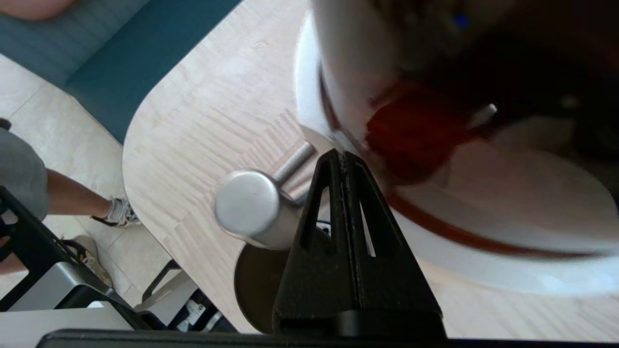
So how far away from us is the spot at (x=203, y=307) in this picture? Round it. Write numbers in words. Thirty-three inches
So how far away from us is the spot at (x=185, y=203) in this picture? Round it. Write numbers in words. Sixteen inches
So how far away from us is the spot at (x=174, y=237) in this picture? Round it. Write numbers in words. Fifteen inches
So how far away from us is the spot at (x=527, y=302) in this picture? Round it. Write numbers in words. Twelve inches
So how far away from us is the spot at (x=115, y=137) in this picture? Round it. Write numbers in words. Thirty-three inches
